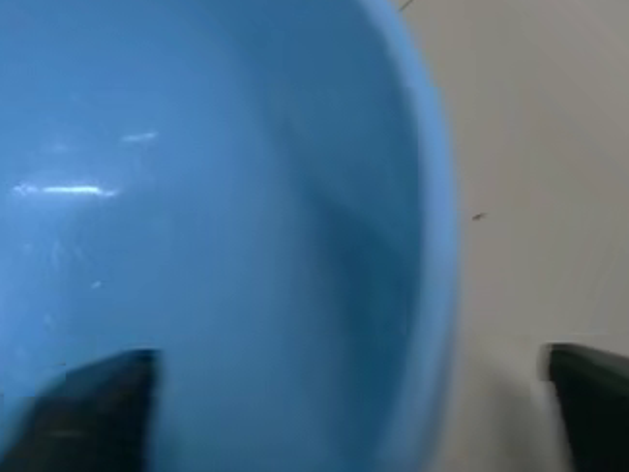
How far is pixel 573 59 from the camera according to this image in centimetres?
16.0

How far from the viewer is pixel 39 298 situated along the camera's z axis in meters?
0.159

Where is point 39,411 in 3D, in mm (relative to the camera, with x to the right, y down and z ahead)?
(-29, 19, 79)

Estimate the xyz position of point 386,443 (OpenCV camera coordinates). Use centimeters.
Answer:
(0.7, 2.2, 7.9)

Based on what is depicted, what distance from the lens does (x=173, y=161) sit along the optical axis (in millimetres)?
157

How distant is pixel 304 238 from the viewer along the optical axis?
133 mm

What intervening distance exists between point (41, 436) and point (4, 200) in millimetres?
106

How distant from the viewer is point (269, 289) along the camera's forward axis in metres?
0.132

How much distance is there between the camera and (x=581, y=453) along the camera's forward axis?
0.299 feet

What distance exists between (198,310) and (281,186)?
0.027m

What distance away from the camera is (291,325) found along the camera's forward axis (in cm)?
12.5

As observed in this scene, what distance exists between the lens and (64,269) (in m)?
0.160

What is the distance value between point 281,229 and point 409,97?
0.174 ft

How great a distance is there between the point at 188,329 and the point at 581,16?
0.103m

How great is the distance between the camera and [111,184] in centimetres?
16.6

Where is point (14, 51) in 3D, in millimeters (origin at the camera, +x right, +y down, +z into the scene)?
(-64, -39, 165)
